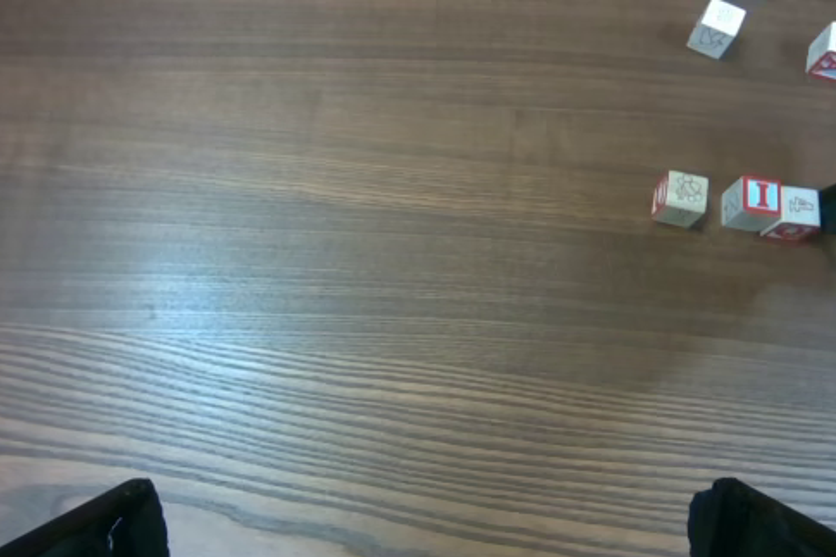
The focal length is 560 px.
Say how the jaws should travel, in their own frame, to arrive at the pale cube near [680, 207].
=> Right 17.8 cm, down 4.0 cm and forward 33.1 cm.
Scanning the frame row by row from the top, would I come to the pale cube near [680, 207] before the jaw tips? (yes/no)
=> Yes.
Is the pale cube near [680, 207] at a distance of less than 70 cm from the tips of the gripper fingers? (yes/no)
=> Yes.
